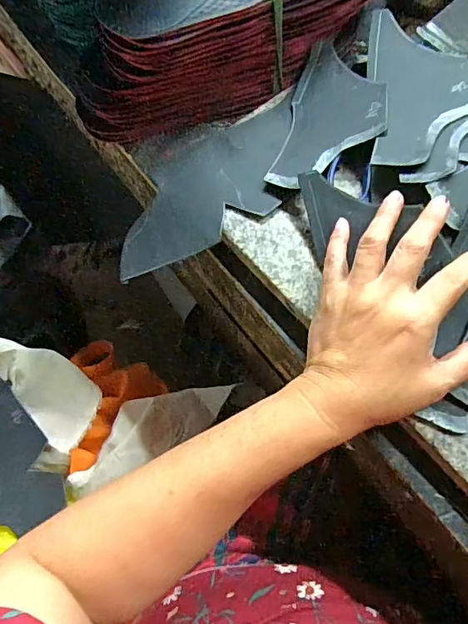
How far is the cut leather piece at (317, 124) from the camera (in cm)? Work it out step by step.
Edge pixels: (327, 41), (277, 186)
Physical span ≈ 12.8 cm
Span in pixels = √((327 − 277)² + (186 − 41)²) = 153 px
Focal length ≈ 460 px
Distance = focal length × physical span / span in pixels = 460 × 12.8 / 153 = 38.5 cm
